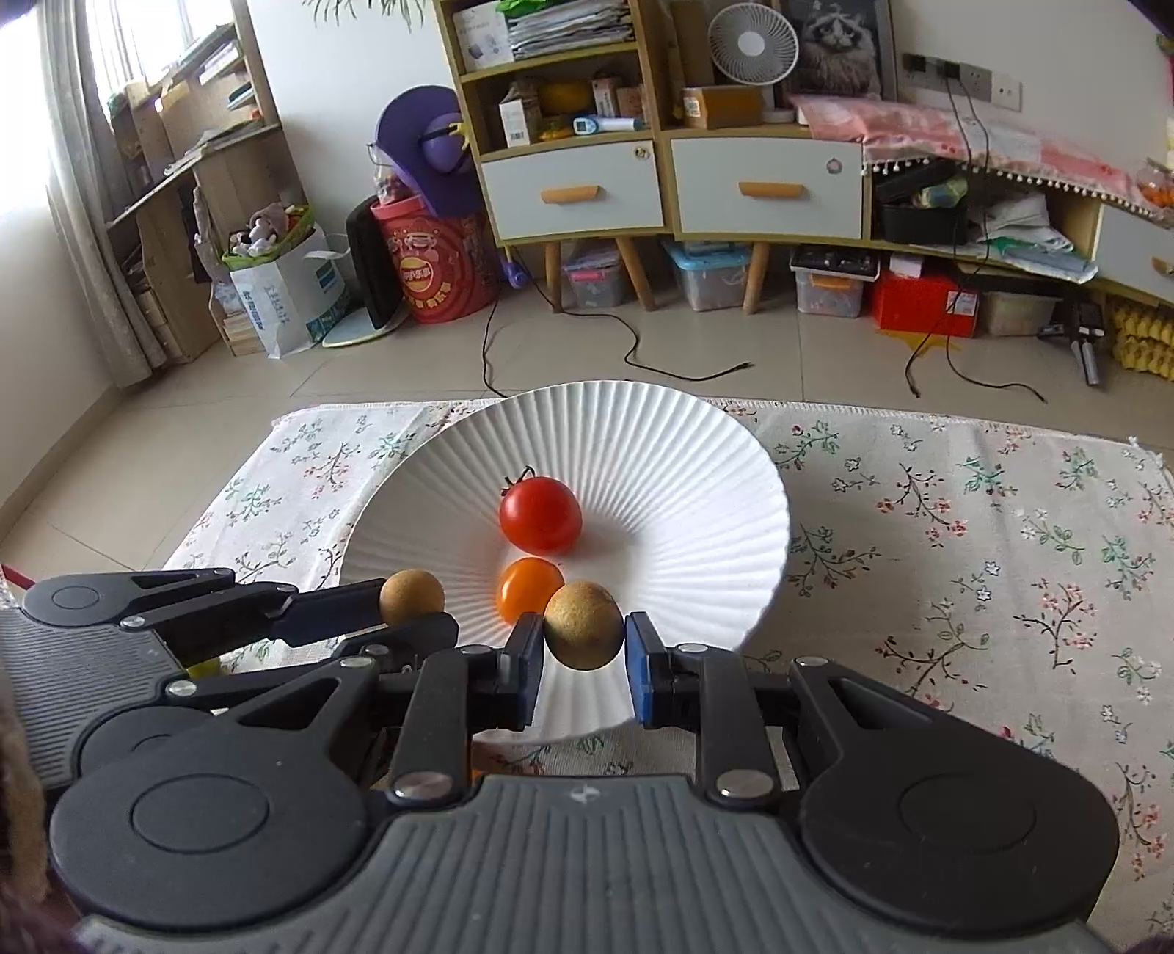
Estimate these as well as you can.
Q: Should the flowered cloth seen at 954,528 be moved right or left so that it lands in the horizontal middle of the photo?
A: left
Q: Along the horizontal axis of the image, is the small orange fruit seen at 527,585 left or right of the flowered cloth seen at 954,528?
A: left
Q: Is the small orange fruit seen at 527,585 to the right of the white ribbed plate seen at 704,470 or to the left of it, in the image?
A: left
